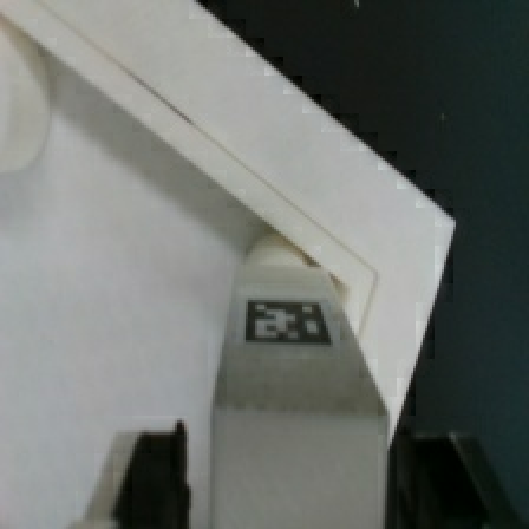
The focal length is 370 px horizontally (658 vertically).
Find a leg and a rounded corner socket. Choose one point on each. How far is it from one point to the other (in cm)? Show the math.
Leg: pixel (294, 390), depth ≈ 6.4 cm
Rounded corner socket: pixel (284, 249), depth ≈ 14.2 cm
Offset in the image plane ≈ 1.5 cm
Depth offset = 14.2 − 6.4 = 7.8 cm
Straight-line distance = √(offset in the image plane² + depth offset²) = √(1.5² + 7.8²) = 7.9 cm
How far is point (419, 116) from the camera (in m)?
0.158
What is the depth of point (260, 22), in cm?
15.1
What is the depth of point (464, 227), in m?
0.163
